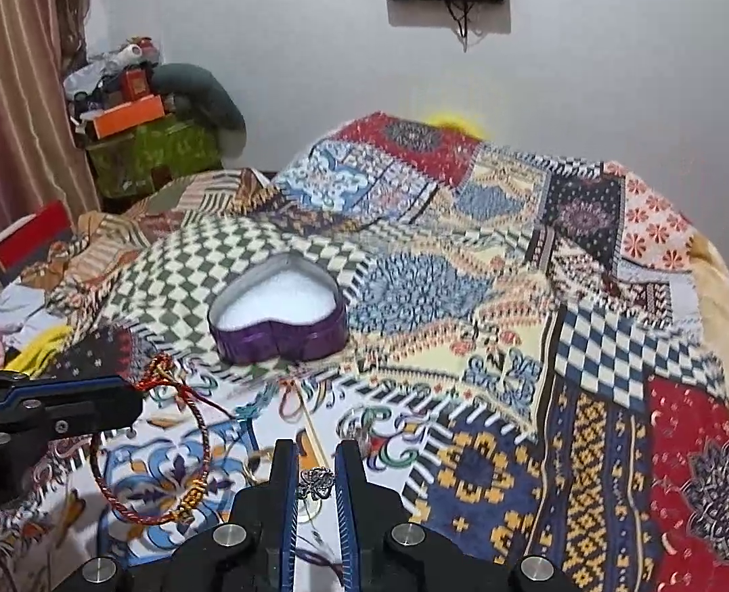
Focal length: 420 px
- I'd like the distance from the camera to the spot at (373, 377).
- 245 millimetres
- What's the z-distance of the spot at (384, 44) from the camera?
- 1289 millimetres
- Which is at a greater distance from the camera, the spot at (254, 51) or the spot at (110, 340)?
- The spot at (254, 51)
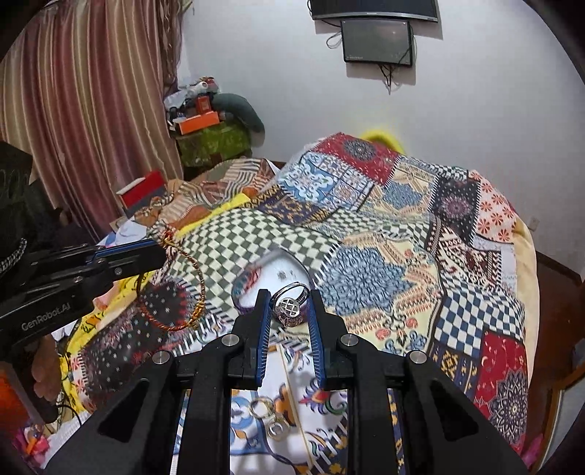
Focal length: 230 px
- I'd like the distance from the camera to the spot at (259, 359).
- 72 millimetres
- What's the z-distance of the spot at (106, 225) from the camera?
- 1321 millimetres
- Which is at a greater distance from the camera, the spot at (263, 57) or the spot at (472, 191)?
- The spot at (263, 57)
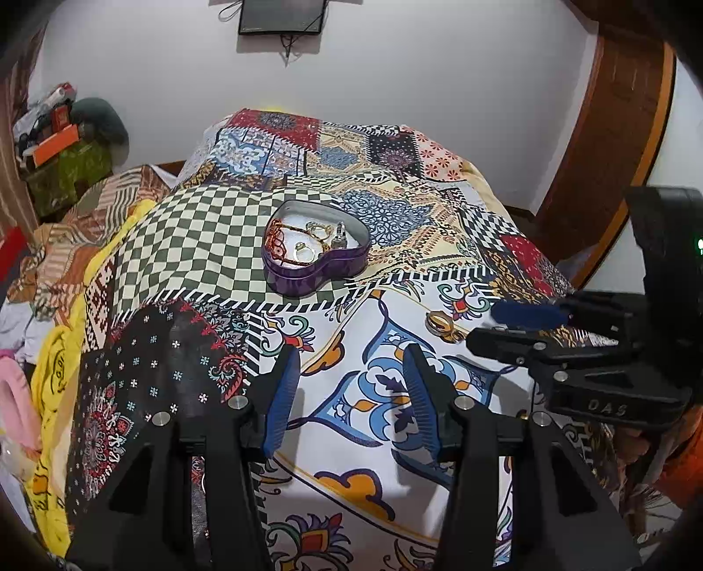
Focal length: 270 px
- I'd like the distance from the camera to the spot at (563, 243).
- 1489 millimetres
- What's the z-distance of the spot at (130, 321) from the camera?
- 165 millimetres
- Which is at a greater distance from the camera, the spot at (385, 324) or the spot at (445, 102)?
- The spot at (445, 102)
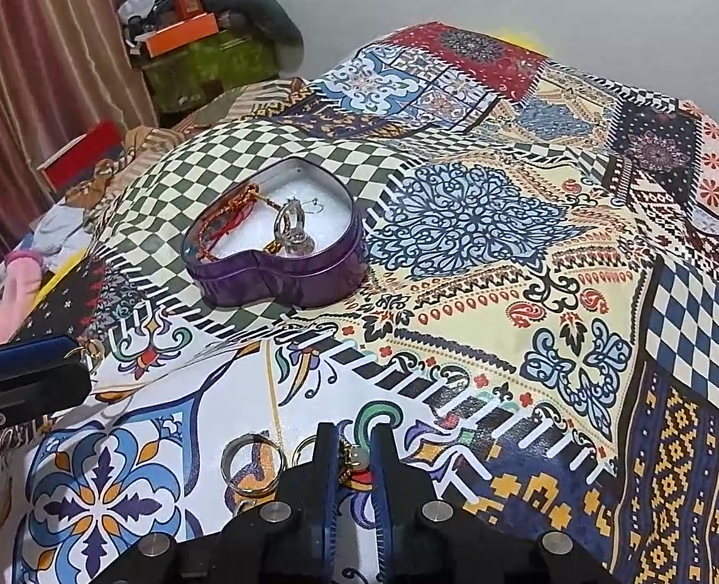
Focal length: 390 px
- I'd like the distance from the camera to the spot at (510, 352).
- 133 millimetres
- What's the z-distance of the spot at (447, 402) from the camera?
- 127 millimetres
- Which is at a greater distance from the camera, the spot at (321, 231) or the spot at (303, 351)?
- The spot at (321, 231)
